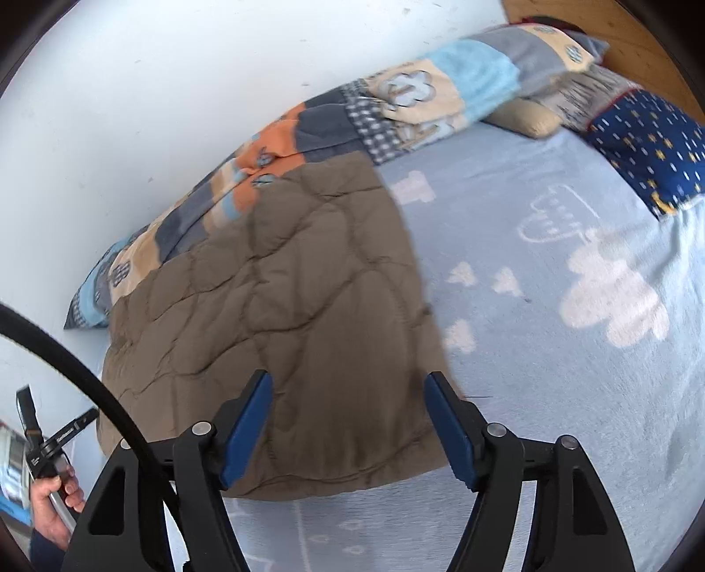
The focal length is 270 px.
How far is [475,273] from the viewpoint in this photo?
0.24m

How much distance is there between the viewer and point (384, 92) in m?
0.37

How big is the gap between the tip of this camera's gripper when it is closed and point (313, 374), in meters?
0.03

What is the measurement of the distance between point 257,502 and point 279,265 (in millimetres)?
214

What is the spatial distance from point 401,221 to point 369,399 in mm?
124

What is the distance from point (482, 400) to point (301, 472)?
0.14 meters

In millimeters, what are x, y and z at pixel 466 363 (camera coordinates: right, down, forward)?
(94, 48, 198)

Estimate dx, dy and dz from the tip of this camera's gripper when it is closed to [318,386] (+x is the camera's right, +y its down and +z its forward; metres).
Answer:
(-0.018, 0.010, 0.014)

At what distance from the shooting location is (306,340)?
0.16 metres

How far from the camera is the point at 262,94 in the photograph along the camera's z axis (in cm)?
67.5

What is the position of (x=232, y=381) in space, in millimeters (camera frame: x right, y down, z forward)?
(-77, 53, 163)

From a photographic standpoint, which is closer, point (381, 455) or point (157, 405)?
point (381, 455)

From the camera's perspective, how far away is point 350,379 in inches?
5.40

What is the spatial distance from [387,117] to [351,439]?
0.47 meters

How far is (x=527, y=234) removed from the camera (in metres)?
0.23

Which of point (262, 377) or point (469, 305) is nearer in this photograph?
point (262, 377)

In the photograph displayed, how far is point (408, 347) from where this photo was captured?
13.5 cm

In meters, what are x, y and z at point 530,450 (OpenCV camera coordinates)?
(0.058, 0.047, 0.061)

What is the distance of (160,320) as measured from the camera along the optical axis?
251 mm

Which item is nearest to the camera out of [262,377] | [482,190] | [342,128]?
[262,377]

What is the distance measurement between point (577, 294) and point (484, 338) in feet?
0.33

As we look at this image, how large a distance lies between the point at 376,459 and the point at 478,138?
520 millimetres

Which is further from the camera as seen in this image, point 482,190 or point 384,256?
point 482,190

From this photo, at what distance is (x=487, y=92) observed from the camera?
303mm

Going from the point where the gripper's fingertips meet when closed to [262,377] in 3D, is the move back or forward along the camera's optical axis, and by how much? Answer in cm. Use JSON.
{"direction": "back", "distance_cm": 2.5}

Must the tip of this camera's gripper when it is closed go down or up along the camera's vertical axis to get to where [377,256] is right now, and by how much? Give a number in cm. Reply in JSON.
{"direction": "up", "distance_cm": 6.6}

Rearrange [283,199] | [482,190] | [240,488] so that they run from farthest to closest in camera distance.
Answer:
1. [482,190]
2. [283,199]
3. [240,488]
